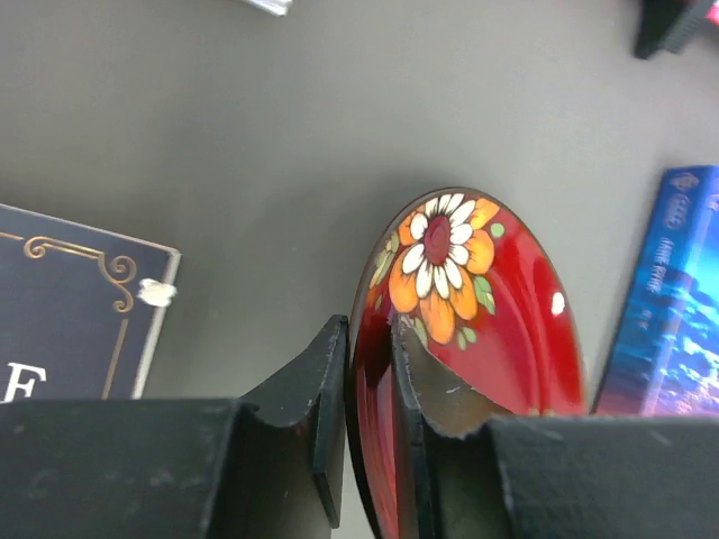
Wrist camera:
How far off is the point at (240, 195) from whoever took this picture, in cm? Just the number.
17.2
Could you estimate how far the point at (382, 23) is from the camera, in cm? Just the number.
18.6
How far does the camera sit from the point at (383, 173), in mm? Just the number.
191
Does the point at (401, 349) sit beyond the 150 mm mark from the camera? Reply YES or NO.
NO
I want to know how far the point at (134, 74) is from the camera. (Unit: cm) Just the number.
15.6
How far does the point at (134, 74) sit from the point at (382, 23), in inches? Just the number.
4.0
